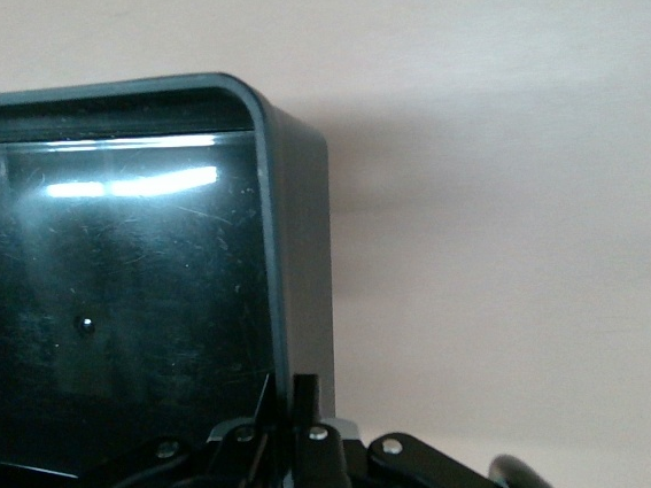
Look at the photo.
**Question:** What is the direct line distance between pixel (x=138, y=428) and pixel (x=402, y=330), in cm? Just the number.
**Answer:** 18.8

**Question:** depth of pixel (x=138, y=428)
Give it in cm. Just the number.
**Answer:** 26.2

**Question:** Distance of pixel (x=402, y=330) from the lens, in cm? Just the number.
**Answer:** 33.4

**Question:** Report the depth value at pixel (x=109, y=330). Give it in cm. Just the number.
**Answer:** 24.9

